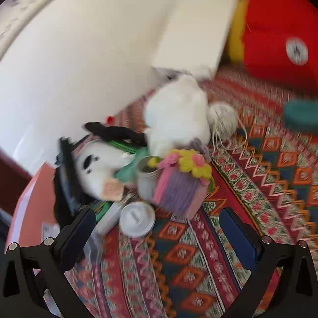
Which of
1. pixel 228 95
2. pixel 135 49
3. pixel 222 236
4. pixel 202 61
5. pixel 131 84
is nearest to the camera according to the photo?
pixel 222 236

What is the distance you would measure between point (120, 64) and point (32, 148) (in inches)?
32.76

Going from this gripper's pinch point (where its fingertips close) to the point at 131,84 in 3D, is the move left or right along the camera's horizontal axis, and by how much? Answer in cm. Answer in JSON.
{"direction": "left", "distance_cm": 14.5}

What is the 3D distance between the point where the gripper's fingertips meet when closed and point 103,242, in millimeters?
211

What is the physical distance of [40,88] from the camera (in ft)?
1.926

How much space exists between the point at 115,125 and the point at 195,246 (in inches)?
21.59

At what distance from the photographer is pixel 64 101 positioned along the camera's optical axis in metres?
0.685

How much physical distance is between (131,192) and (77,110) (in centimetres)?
70.2

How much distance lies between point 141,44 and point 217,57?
40.0 cm

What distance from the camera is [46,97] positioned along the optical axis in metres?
0.635

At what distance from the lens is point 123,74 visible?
2.225ft

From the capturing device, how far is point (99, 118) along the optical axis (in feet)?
2.635

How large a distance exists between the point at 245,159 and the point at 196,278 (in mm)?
206

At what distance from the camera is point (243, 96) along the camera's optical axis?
33.2cm

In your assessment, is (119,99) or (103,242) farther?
(119,99)

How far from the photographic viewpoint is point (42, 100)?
63.6 cm

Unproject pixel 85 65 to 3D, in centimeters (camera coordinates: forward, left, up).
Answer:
(59.7, 37.5, 48.4)

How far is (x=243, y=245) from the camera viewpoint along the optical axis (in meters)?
0.065

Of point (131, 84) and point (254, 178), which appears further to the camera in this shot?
point (131, 84)

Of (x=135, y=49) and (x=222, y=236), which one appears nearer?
(x=222, y=236)

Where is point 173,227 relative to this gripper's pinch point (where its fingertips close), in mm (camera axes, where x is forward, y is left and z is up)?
(91, -23, -63)

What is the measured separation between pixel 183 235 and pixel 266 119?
0.284m

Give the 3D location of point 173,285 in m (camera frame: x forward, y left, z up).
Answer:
(0.152, -0.021, -0.174)

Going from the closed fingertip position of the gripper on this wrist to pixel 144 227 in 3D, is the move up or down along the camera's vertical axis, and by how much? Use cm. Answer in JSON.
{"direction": "down", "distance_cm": 7.1}

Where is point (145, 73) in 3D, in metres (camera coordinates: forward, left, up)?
(0.696, 0.068, 0.448)

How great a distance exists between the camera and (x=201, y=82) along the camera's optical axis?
484 millimetres

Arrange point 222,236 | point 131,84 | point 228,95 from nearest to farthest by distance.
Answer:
point 222,236 < point 228,95 < point 131,84
